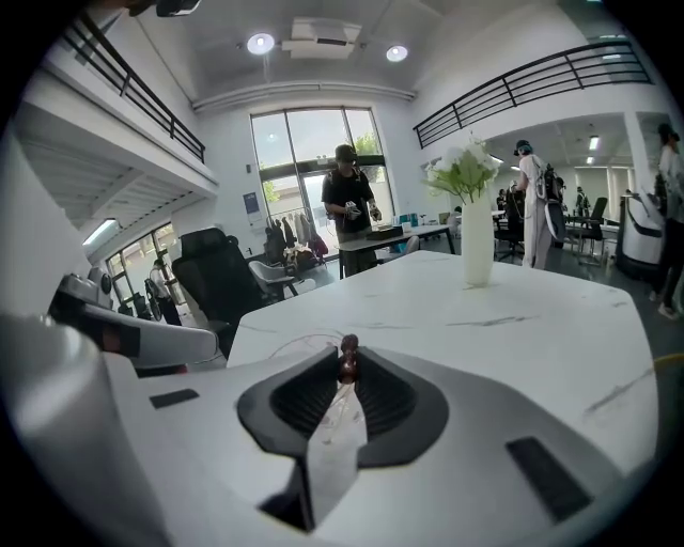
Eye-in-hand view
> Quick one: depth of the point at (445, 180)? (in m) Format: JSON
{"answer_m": 0.254}
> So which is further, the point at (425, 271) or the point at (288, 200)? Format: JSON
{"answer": "point at (288, 200)"}
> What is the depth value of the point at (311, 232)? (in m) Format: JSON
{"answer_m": 3.644}
